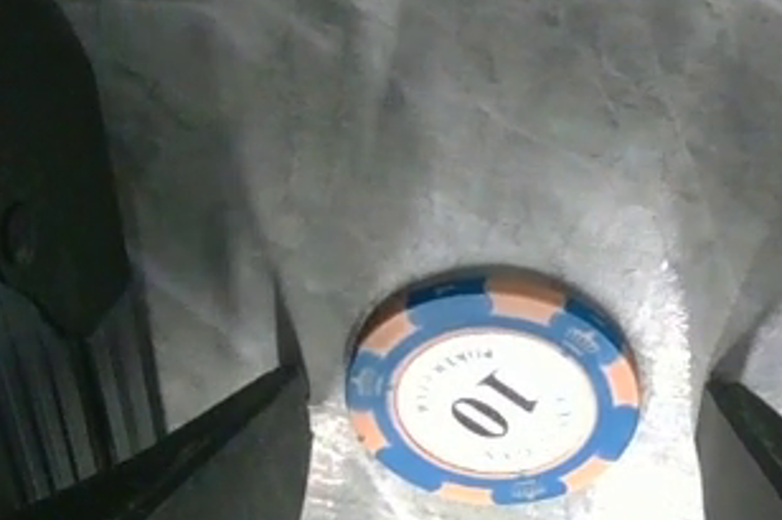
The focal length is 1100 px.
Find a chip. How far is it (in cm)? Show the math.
Position in the image: (493, 379)
Edges: (346, 386), (638, 386)
Apparent size = 638 - 346 = 292 px
Physical size ≈ 3.9 cm
Distance from the camera = focal length × physical size / apparent size = 1100 × 3.9 / 292 = 14.7 cm
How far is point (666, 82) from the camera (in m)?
0.122
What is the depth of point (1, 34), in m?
0.094
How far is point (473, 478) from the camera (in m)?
0.159
